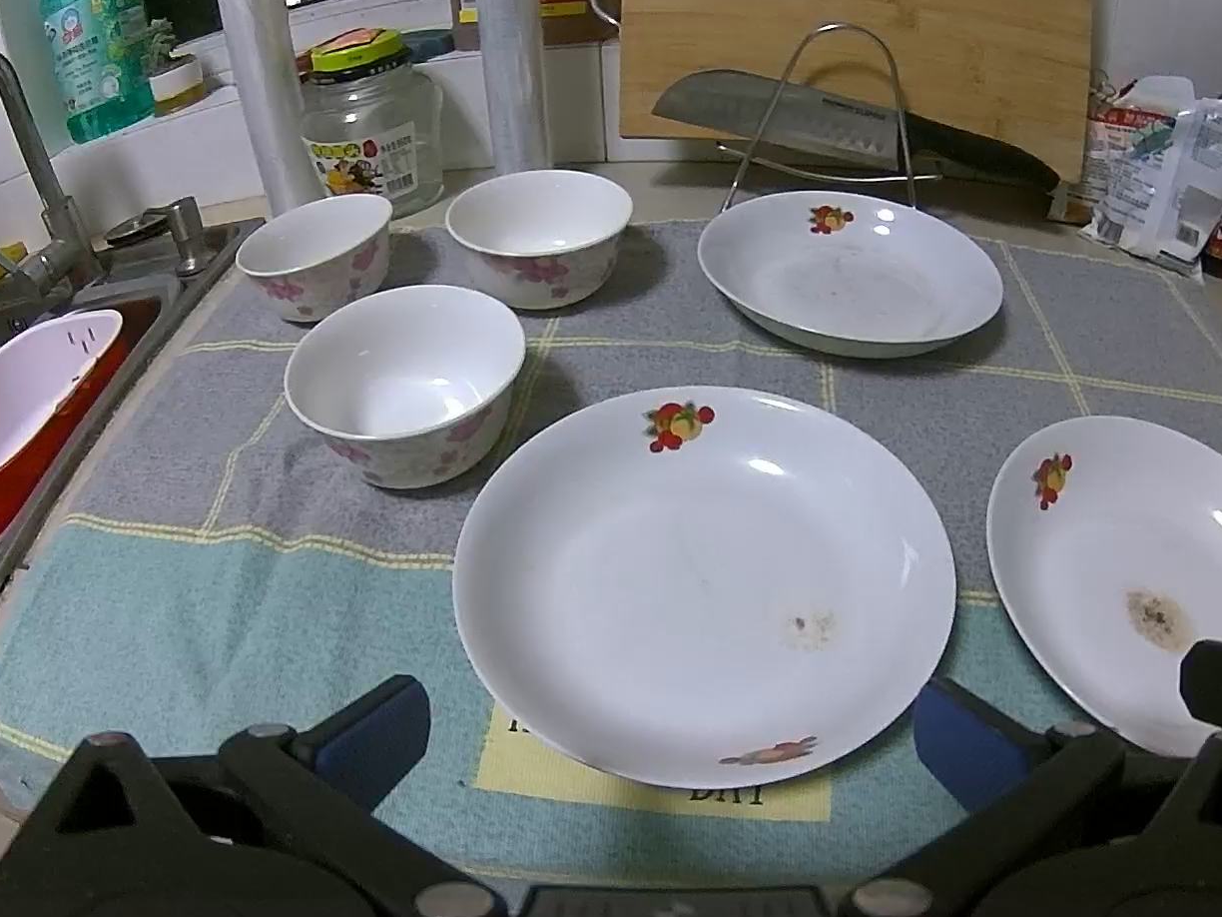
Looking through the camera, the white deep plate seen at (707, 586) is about 28.7 centimetres away.
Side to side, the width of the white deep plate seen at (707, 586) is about 17.8 centimetres.
